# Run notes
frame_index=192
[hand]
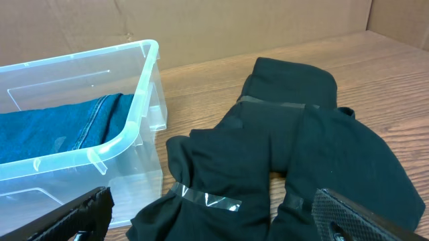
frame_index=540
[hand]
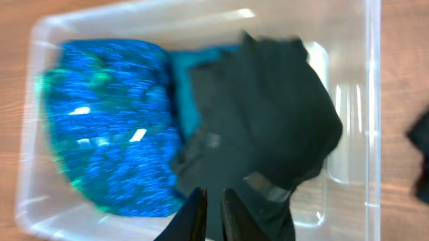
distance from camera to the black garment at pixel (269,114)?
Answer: ~188 mm.
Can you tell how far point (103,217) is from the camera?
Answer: ~287 mm.
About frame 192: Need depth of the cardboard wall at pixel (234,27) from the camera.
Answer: ~580 mm.
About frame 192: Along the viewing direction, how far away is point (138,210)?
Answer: ~247 mm.
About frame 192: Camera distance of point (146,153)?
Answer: ~232 mm.
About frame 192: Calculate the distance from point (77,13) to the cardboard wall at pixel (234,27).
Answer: ~387 mm.
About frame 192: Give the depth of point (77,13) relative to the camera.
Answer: ~508 mm.
